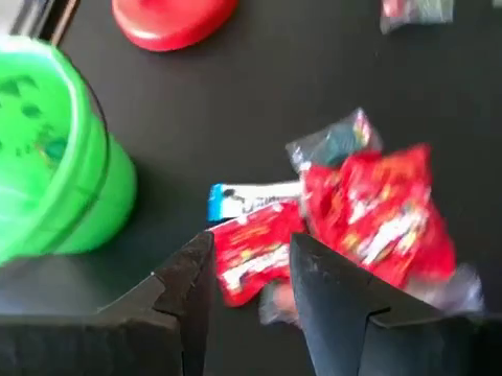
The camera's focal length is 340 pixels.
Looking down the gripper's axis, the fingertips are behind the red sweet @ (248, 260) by 5.7 inches.
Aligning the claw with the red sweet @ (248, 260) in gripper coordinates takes 0.3 inches right and 3.6 inches down.
